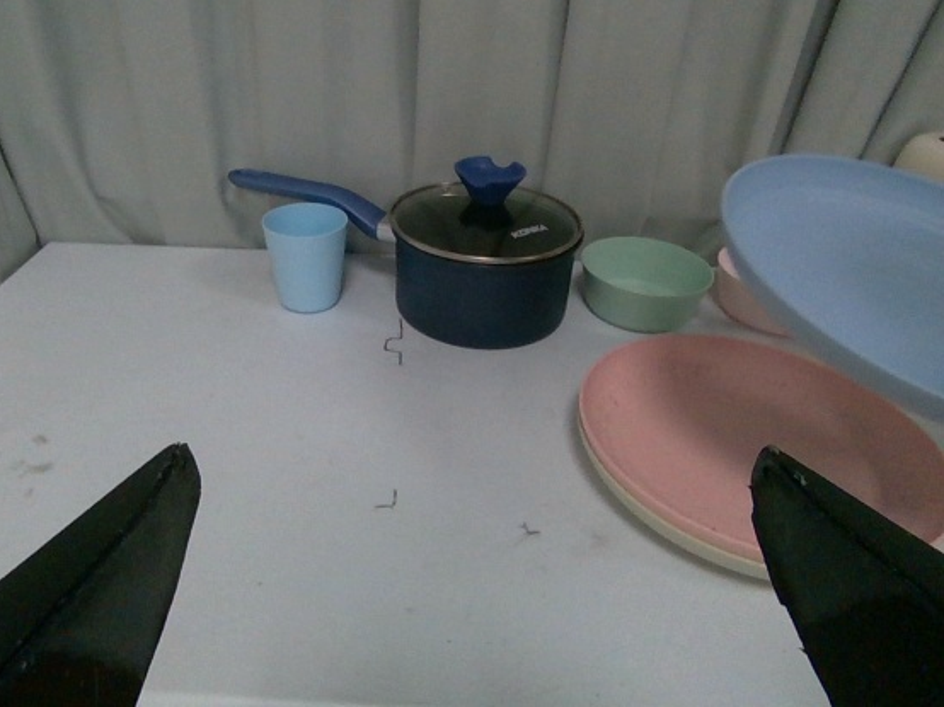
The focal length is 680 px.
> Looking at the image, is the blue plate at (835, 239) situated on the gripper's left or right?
right
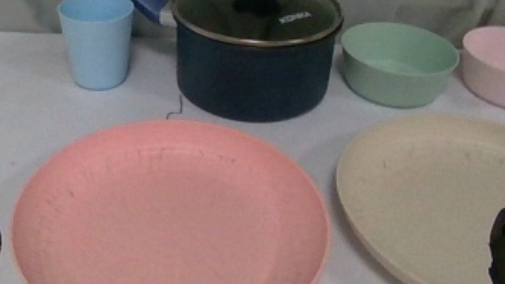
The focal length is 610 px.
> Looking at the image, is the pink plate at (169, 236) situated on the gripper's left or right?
left
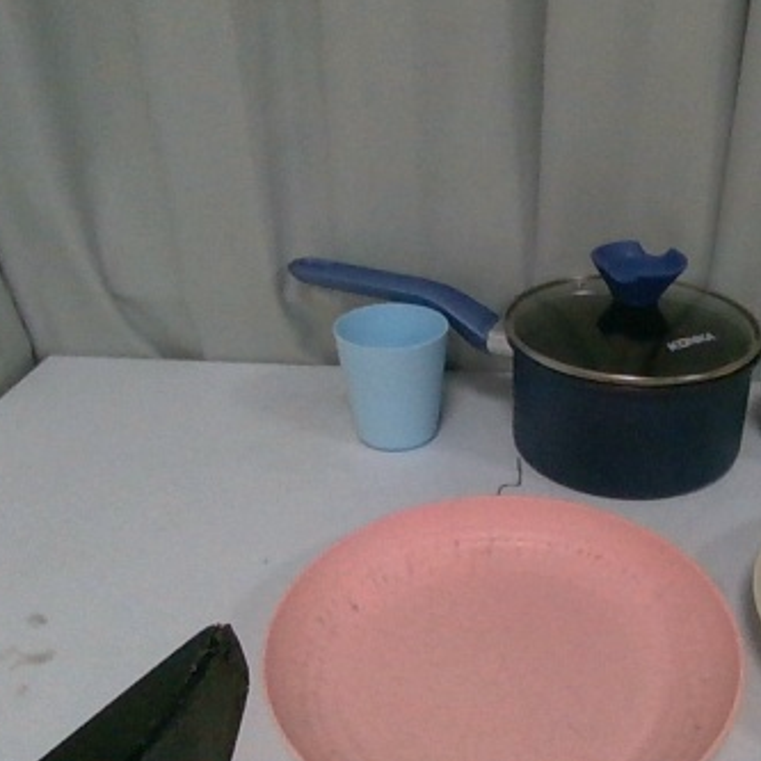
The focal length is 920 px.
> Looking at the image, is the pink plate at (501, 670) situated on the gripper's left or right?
left
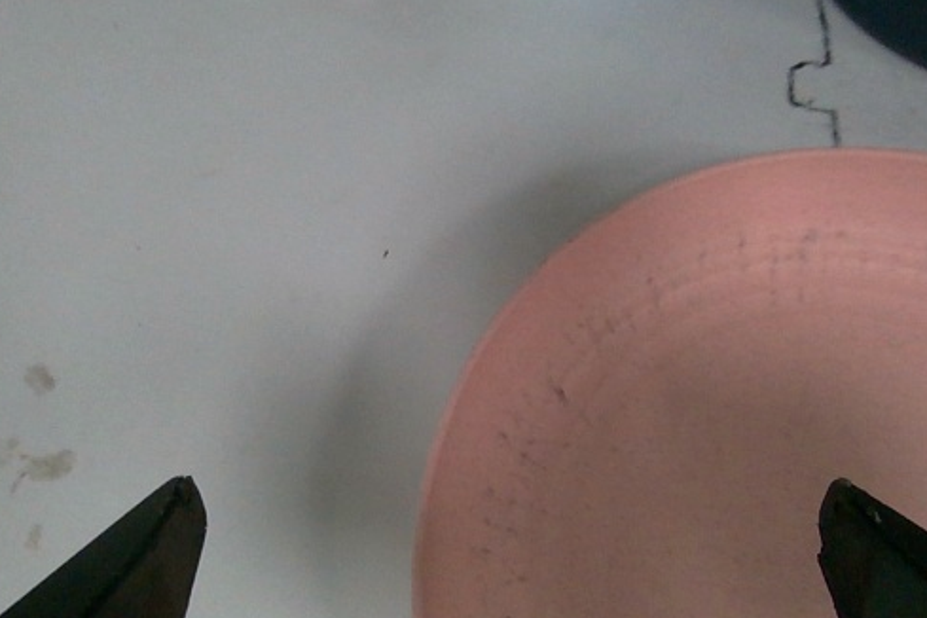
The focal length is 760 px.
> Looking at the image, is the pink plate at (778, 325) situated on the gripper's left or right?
right
